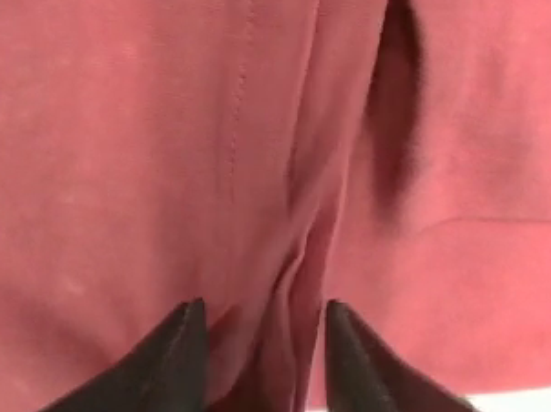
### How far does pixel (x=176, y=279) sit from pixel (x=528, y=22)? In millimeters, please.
approx. 91 millimetres

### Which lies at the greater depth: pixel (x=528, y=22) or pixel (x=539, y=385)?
pixel (x=539, y=385)

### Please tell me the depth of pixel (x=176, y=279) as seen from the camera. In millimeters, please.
approx. 159 millimetres

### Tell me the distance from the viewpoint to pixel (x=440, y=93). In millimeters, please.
approx. 144 millimetres

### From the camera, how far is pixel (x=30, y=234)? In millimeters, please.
approx. 155 millimetres

